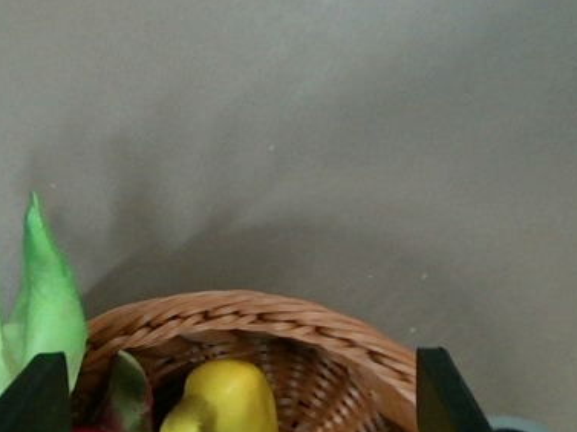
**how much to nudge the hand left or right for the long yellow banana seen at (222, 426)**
1.1 centimeters to the left

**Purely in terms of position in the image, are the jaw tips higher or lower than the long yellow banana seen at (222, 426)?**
Higher

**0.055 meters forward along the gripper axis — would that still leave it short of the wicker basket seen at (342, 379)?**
Yes

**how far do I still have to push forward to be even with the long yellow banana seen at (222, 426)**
5.0 centimeters

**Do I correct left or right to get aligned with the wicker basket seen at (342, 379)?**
Right

